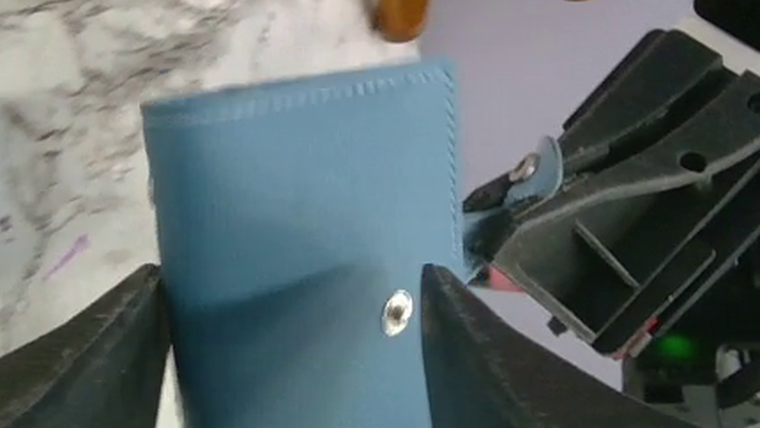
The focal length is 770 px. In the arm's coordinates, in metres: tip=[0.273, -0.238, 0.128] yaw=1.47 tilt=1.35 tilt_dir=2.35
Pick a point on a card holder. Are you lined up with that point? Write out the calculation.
Card holder: pixel (299, 230)
Spot straight below the gripper: (293, 281)
Offset right in the picture ≈ -0.003 m
Offset up in the picture ≈ 0.011 m
Picture right, in the arm's axes = (cos(yaw), sin(yaw)) = (cos(1.47), sin(1.47)) = (0.101, 0.995)
Picture up, in the arm's axes = (-sin(yaw), cos(yaw)) = (-0.995, 0.101)
Move = offset right × picture right + offset up × picture up = -0.003 × (0.101, 0.995) + 0.011 × (-0.995, 0.101) = (-0.011, -0.002) m
Target = tip + move = (0.273, -0.238) + (-0.011, -0.002) = (0.262, -0.240) m
Distance to move = √((-0.011)² + (-0.002)²) = 0.011 m
Lined up (within 0.02 m)? 0.011 < 0.02, so yes
